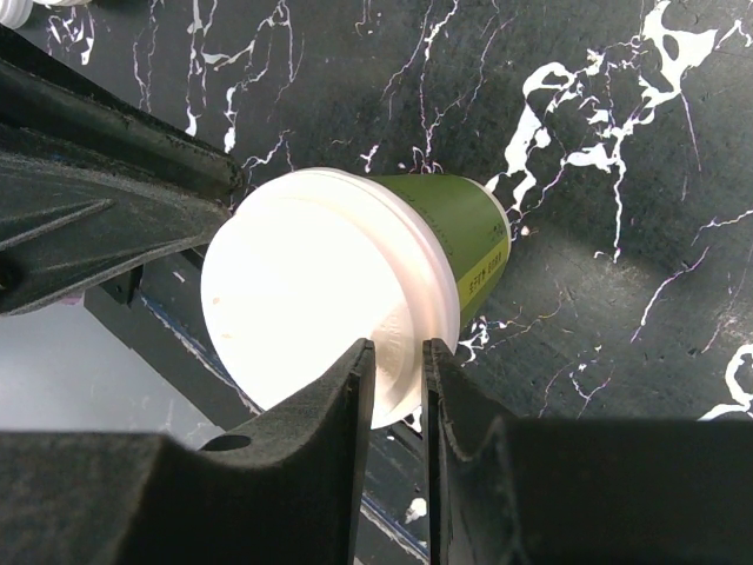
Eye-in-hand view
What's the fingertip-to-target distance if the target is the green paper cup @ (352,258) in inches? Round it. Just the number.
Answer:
1
